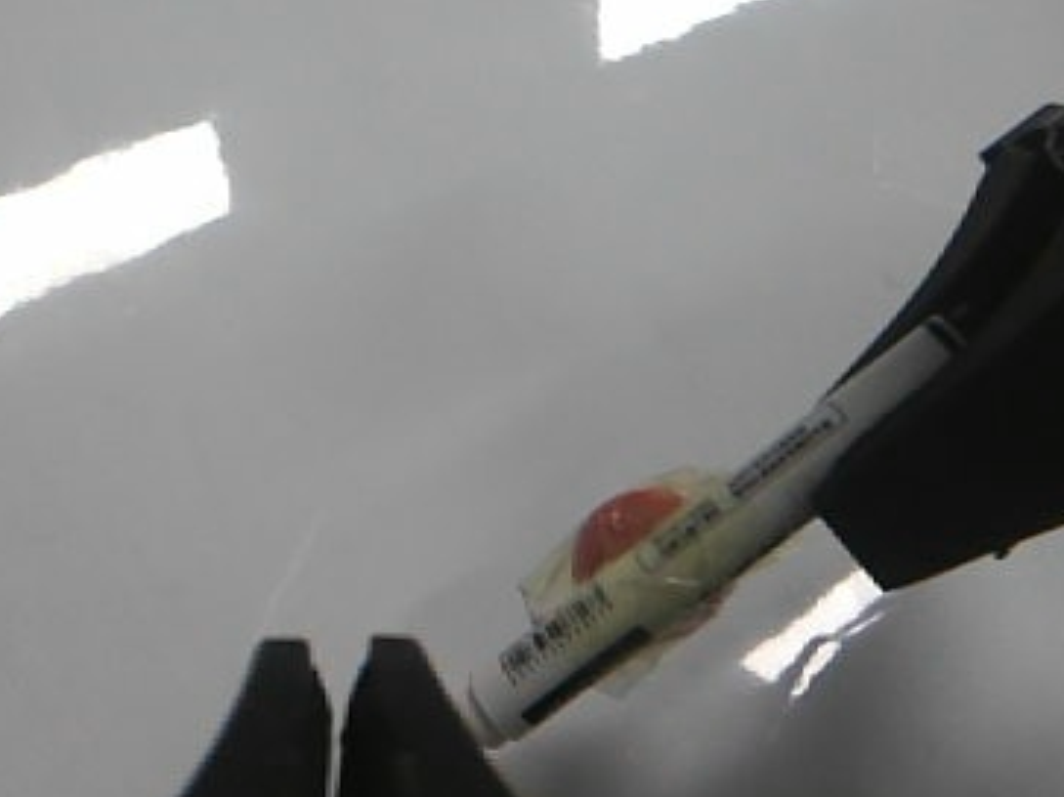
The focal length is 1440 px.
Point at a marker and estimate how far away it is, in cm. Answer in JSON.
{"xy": [611, 596], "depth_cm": 25.4}
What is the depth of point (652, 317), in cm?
37.6
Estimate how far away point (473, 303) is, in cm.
35.8
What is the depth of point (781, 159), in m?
0.420
